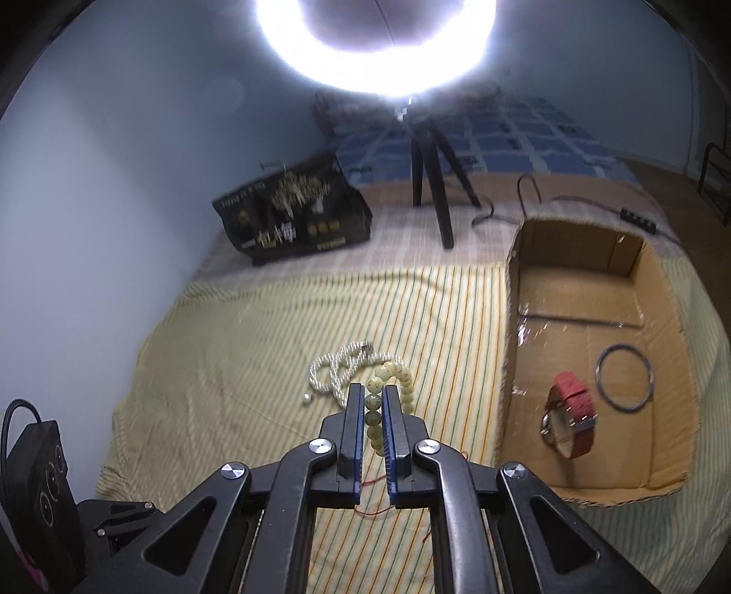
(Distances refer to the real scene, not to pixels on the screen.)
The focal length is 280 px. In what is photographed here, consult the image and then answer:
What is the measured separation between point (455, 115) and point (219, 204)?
35.20 inches

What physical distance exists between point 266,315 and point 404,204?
0.293 m

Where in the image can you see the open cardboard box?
[516,320]

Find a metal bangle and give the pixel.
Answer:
[624, 379]

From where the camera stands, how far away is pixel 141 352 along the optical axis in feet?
1.399

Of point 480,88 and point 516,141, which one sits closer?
point 516,141

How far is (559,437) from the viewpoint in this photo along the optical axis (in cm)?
16.5

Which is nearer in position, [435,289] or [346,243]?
[435,289]

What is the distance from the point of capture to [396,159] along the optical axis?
2.053ft

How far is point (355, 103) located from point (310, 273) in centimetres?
86.5

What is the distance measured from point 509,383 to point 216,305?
1.479ft

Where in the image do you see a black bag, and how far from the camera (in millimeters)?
(293, 224), 409 millimeters

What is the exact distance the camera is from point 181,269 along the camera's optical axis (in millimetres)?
529

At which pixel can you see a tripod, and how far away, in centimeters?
[432,183], 32.7 centimeters

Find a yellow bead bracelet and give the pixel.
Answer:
[393, 373]

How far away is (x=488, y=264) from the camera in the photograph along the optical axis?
1.037 feet

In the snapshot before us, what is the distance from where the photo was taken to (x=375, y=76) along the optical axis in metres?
0.229

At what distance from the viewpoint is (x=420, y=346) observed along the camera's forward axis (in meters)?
0.278

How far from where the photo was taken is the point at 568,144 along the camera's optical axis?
0.503 m

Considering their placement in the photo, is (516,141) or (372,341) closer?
(372,341)

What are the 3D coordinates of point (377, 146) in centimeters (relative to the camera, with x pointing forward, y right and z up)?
(73.5, 2.9, 51.5)

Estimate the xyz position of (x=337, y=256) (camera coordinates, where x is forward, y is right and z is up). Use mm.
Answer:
(418, -45, 93)

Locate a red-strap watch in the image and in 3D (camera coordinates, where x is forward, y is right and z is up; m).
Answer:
(571, 421), at (0.135, 0.129, -0.065)
